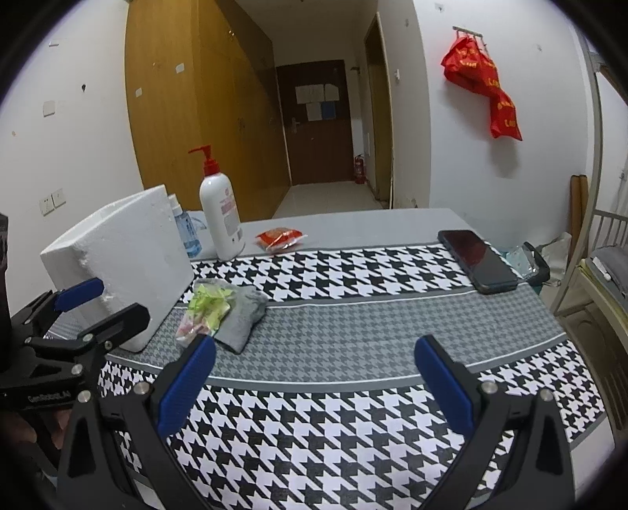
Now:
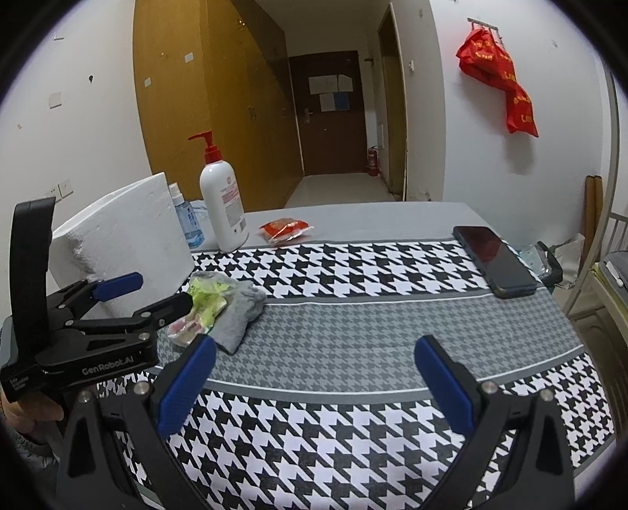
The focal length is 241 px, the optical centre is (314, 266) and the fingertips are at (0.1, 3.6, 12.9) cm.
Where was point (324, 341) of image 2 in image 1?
[323, 338]
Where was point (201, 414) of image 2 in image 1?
[213, 410]
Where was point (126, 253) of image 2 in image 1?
[130, 263]
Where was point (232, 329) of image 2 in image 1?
[239, 329]
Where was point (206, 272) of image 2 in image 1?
[207, 279]
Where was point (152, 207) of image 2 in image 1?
[154, 219]
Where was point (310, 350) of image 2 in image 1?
[311, 346]
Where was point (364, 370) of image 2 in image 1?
[361, 361]
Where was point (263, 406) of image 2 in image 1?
[272, 398]
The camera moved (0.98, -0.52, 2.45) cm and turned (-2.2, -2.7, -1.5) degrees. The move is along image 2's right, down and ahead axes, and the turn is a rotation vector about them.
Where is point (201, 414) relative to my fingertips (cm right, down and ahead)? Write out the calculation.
Same point in image 1: (213, 410)
Lens distortion: too large to triangulate
Estimated depth: about 15.9 cm
Right of the camera: about -9.5 cm
Down from the camera: about 12.5 cm
Offset = (right, down, depth) - fingertips = (-9.5, 12.5, 15.9) - (0.1, 3.6, 12.9) = (-9.6, 8.9, 3.0) cm
Is that point where the fingertips would close? no
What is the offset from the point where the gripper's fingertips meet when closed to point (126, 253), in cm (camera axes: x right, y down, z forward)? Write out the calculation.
Same point in image 1: (130, 263)
Lens distortion: too large to triangulate
Estimated depth: about 21.4 cm
Right of the camera: about -21.6 cm
Down from the camera: about -1.6 cm
Offset = (right, down, depth) - fingertips = (-21.6, -1.6, 21.4) - (0.1, 3.6, 12.9) = (-21.7, -5.2, 8.5) cm
Is that point where the fingertips would close? no
